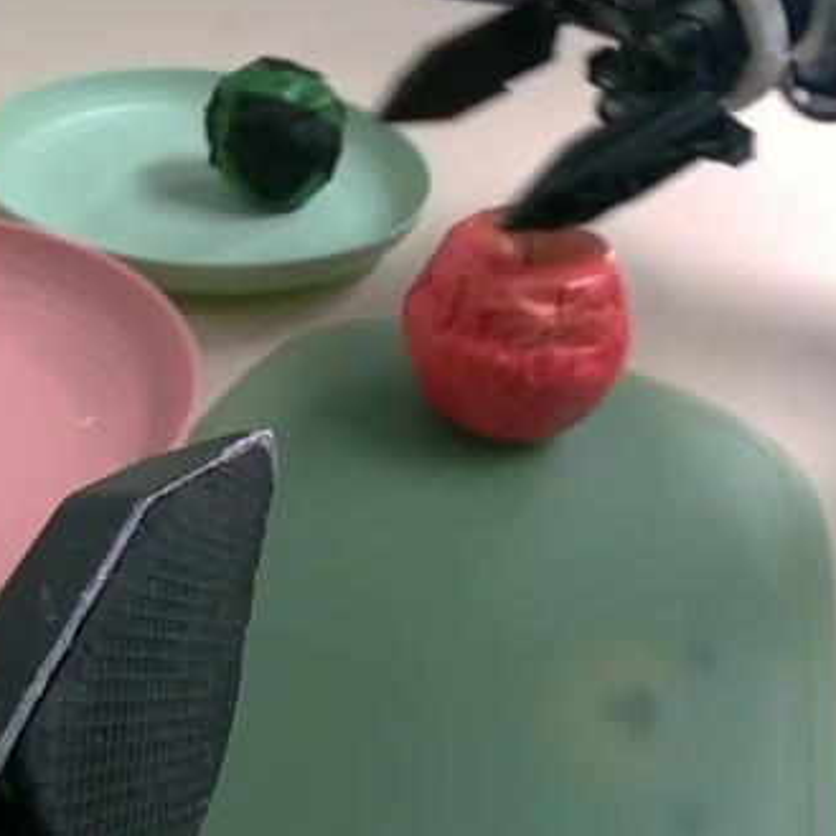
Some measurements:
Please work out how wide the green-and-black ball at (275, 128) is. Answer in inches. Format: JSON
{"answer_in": 2.3}
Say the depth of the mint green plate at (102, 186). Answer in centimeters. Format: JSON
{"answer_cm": 42.3}
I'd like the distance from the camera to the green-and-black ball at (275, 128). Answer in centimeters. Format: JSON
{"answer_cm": 41.1}
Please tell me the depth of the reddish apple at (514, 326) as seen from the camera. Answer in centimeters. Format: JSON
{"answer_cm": 30.4}
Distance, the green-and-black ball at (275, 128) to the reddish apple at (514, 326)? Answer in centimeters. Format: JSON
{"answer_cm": 17.1}
